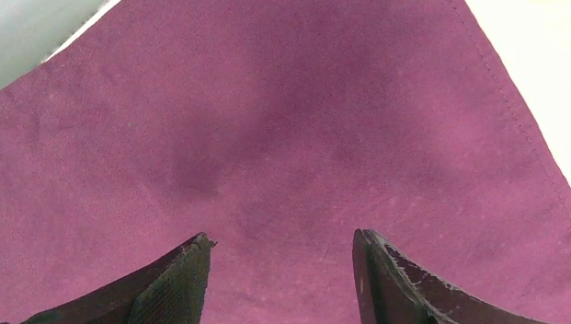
Tell me the distance from the camera to point x=478, y=105.
177 mm
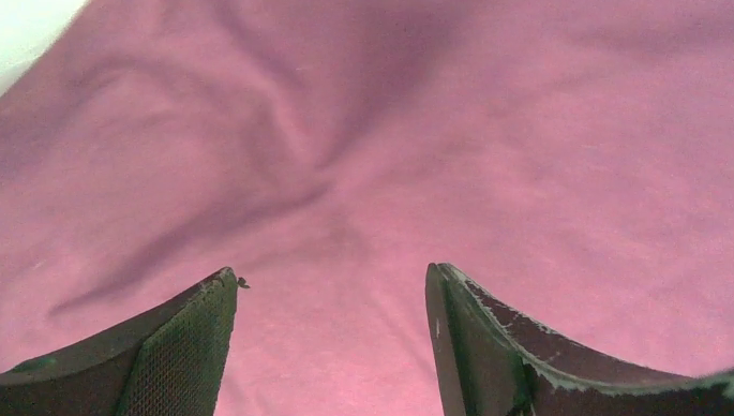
Tell me the distance from the camera to point x=190, y=353.
102 mm
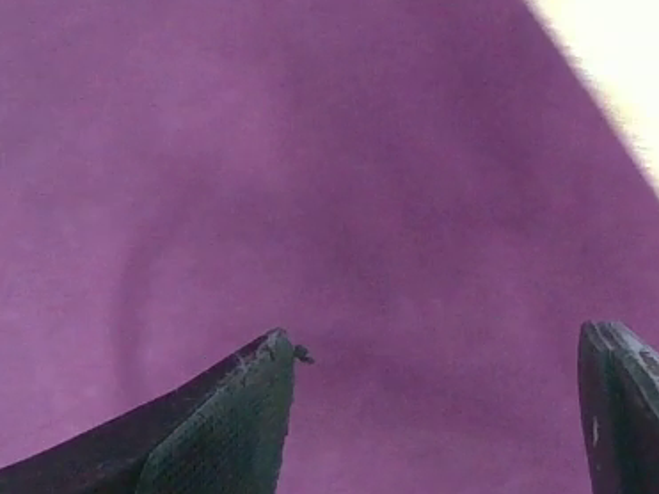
Tell me the distance from the camera to point x=180, y=75.
183 mm
